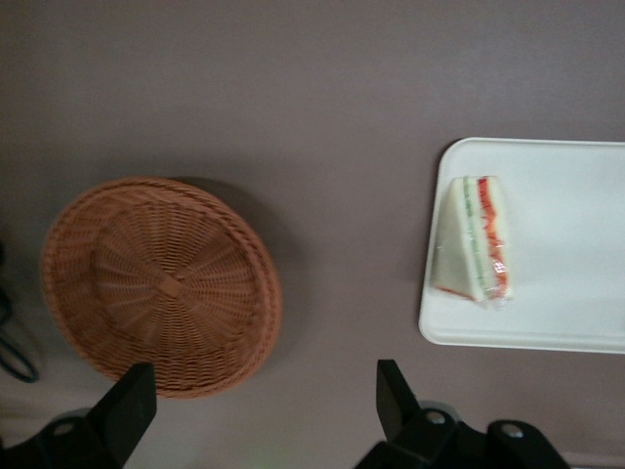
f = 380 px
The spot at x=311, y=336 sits 52 centimeters from the camera.
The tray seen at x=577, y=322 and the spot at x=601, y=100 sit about 27 centimeters from each other.
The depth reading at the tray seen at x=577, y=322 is 49 centimeters.
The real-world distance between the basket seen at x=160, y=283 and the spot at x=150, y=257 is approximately 4 centimeters.
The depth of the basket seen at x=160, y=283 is 50 centimeters.
